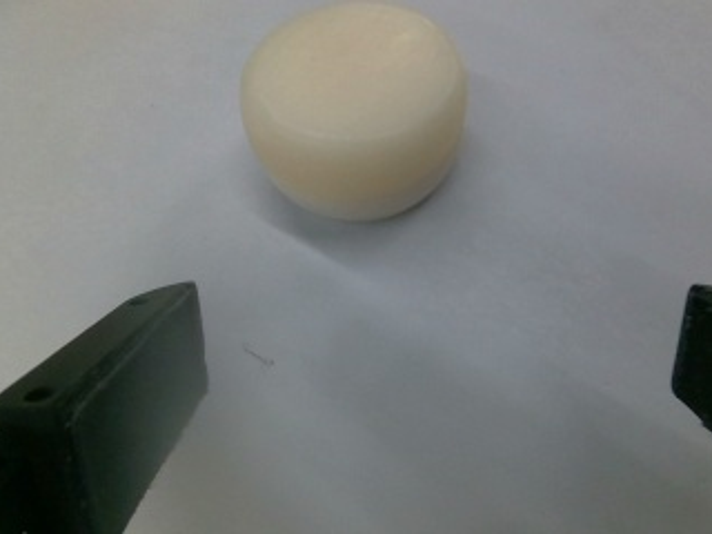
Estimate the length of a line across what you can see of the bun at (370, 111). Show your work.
Real span ≈ 6.1 cm
Opposite edges: (243, 111), (463, 111)
Span in the image = 463 - 243 = 220 px
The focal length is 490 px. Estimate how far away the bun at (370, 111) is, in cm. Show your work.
Distance = focal length × real span / span in the image = 490 × 6.1 / 220 = 13.6 cm
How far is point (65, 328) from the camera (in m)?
0.144
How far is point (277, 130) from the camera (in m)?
0.127
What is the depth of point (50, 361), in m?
0.065
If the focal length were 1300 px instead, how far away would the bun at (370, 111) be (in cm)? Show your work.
Distance = focal length × real span / span in the image = 1300 × 6.1 / 220 = 36.0 cm
